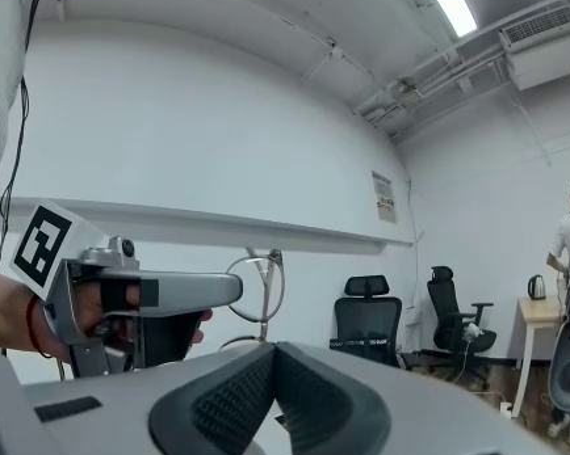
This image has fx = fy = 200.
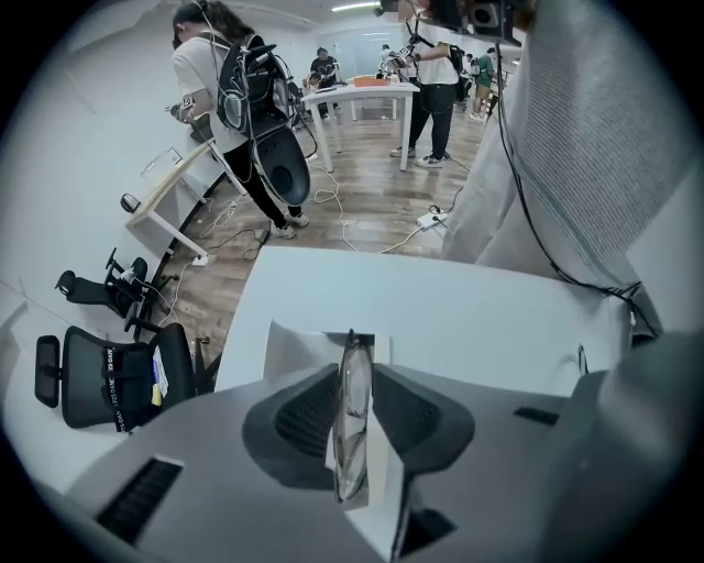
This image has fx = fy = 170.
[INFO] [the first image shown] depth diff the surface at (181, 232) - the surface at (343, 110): -1.09 metres
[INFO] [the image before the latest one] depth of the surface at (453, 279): 1.93 metres
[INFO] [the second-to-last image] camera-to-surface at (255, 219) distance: 1.17 metres
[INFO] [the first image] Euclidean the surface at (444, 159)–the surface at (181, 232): 3.07 metres
